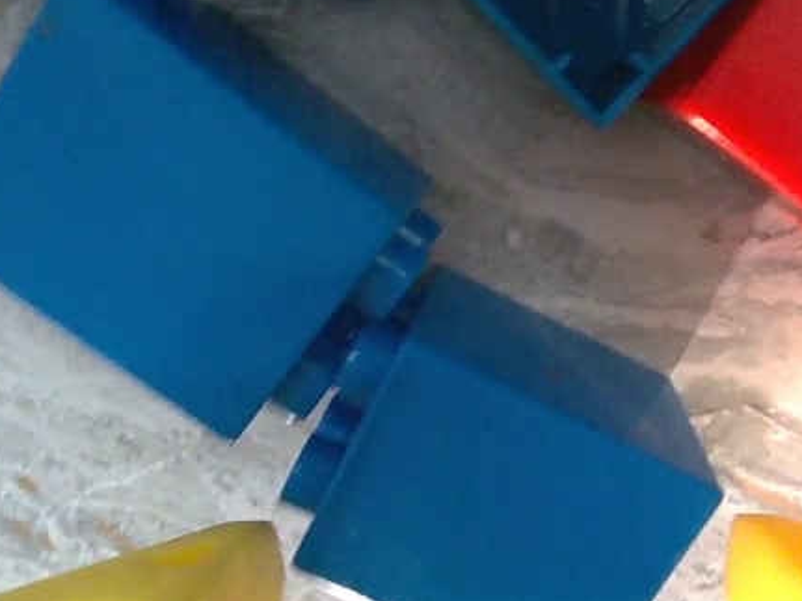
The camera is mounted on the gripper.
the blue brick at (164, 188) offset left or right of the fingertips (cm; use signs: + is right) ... -3.3
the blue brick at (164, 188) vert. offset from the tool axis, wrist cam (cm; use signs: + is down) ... -5.0
